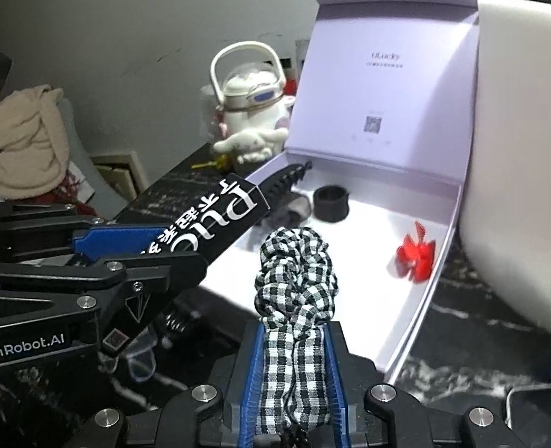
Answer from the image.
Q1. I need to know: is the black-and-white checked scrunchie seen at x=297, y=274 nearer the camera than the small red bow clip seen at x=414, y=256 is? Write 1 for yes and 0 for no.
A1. 1

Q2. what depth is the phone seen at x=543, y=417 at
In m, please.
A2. 0.138m

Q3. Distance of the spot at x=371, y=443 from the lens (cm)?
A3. 6.1cm

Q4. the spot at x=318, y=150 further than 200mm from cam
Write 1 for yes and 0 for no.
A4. 1

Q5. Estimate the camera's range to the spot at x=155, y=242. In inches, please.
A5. 6.4in

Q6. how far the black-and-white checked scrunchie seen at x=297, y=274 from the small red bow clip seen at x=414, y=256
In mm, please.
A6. 183mm

